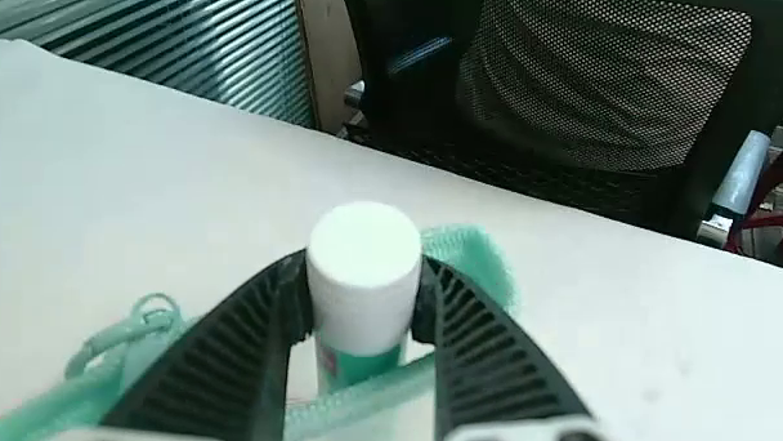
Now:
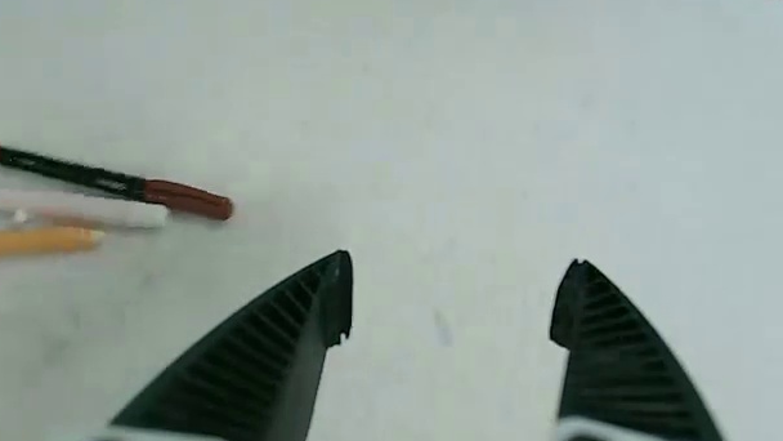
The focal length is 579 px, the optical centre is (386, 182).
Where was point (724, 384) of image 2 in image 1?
out of view
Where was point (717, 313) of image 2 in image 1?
out of view
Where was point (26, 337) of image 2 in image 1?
out of view
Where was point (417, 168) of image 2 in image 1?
hidden
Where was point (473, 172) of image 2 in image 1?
hidden
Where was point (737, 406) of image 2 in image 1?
out of view
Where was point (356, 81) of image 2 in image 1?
hidden
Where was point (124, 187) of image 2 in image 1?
hidden
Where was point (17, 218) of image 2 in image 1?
hidden
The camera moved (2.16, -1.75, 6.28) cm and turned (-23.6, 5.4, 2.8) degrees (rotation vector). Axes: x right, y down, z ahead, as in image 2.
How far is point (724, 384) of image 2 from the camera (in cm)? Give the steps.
Same point in image 1: out of view, so can't triangulate
Estimated depth ≈ 27.3 cm
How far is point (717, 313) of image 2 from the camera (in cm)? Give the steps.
Same point in image 1: out of view, so can't triangulate
Estimated depth ≈ 28.9 cm
